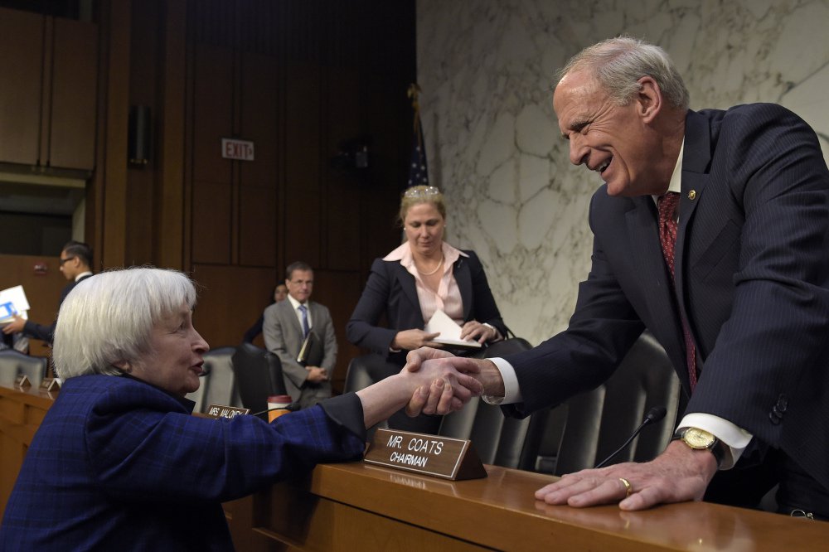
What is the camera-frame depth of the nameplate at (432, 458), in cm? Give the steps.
Edges: (364, 455), (487, 474)
True span across the view ≈ 22.2 cm
Span in pixels = √((487 − 364)² + (474 − 455)²) = 124 px
Focal length ≈ 840 px
Distance = focal length × true span ÷ span in pixels = 840 × 22.2 ÷ 124 = 150.4 cm
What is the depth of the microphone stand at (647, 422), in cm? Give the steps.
Edges: (595, 467), (664, 407)
True span across the view ≈ 16.7 cm
Span in pixels = √((664 − 595)² + (467 − 407)²) = 91 px
Distance = focal length × true span ÷ span in pixels = 840 × 16.7 ÷ 91 = 154.2 cm
